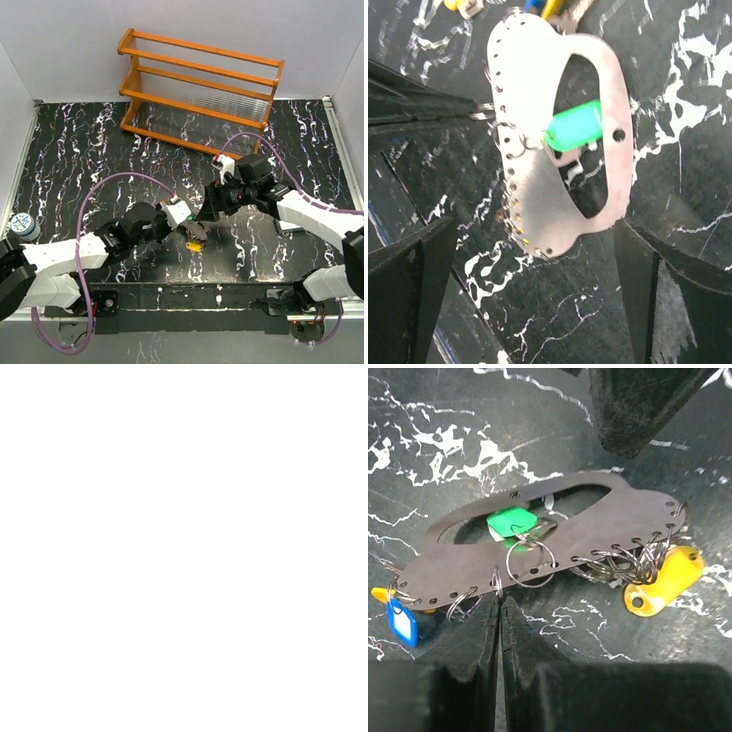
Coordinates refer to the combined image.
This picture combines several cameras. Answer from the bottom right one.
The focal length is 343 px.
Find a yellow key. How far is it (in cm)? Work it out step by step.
Location: (662, 582)
Edge pixels: (628, 611), (699, 552)
Apparent size = sqrt((699 - 628)^2 + (611 - 552)^2) = 92 px
True size: about 5.1 cm
Distance from the camera = focal length * true size / apparent size = 343 * 5.1 / 92 = 19.0 cm
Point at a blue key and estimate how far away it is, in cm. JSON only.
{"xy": [402, 622], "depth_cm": 19.3}
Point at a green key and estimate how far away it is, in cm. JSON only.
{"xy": [512, 521], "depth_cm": 19.6}
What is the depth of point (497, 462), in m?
0.230
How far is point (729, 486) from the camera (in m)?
0.193
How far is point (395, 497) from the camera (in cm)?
24.5
